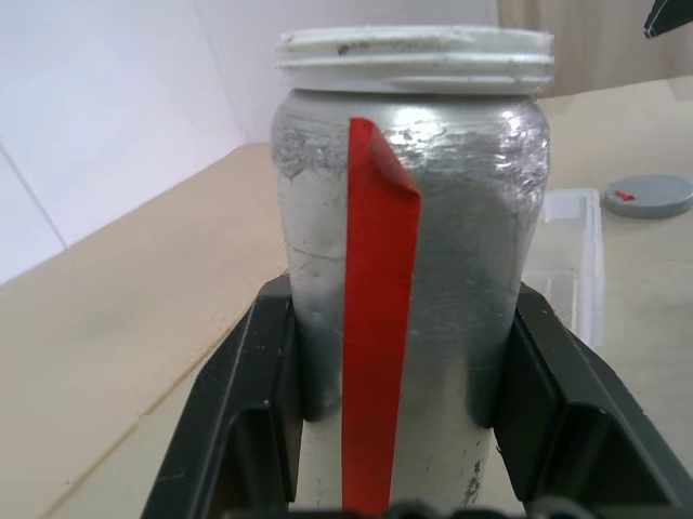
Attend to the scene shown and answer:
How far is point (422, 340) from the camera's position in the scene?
6.4 cm

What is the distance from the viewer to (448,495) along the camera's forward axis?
0.269 ft

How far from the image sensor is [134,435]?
0.718 feet

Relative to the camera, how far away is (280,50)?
6.2cm

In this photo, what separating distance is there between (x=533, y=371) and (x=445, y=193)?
31 millimetres

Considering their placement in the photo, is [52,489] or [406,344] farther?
[52,489]

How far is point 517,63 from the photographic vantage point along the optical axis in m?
0.056

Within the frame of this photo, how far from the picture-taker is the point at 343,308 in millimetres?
65

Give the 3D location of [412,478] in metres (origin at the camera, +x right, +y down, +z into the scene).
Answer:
(0.012, 0.040, 0.077)

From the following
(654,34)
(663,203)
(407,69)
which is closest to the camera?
(407,69)

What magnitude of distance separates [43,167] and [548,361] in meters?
0.648

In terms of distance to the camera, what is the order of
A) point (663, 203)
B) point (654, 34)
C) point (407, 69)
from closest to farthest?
point (407, 69), point (654, 34), point (663, 203)

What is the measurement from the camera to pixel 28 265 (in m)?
0.524

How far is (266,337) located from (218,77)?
2.794 ft

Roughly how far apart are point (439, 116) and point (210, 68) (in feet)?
2.782

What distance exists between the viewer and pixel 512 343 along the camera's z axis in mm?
72

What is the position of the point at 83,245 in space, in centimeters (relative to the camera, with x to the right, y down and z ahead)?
(-35.0, -2.0, 55.9)

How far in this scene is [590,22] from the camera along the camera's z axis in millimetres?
841

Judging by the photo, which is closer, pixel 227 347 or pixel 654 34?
pixel 227 347

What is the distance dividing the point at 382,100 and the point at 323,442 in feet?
0.198

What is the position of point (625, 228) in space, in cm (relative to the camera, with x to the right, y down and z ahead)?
(17.5, -2.0, 26.7)

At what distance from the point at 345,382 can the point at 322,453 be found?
0.079ft

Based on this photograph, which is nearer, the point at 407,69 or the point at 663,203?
the point at 407,69
